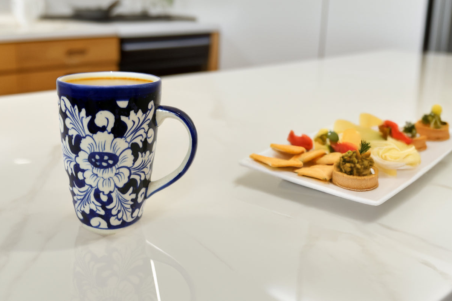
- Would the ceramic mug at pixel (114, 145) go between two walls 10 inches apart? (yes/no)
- yes
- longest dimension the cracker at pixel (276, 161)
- Probably 1.9 inches.
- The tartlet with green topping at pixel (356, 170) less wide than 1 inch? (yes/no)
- no
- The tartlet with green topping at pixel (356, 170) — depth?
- Roughly 23.7 inches.
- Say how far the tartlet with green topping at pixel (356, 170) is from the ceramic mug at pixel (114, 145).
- It's about 8.2 inches.
